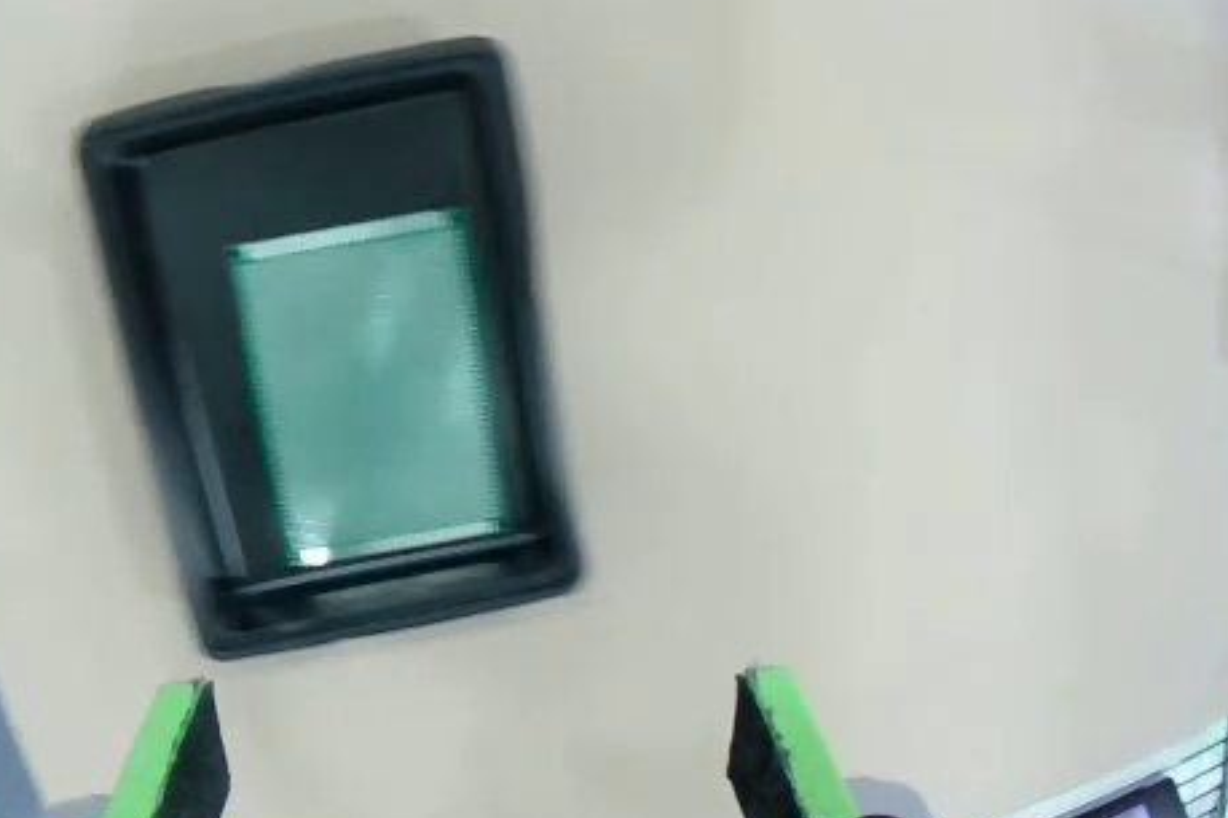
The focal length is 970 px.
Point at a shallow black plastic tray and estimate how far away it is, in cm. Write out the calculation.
Position in the image: (384, 135)
Edge pixels: (286, 77), (392, 625)
Span in pixels = sqrt((392 - 286)^2 + (625 - 77)^2) = 558 px
Real span ≈ 18.8 cm
Distance = focal length * real span / span in pixels = 970 * 18.8 / 558 = 32.7 cm
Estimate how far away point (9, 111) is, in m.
0.300
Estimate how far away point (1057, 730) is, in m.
0.411
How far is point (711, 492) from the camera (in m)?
0.358
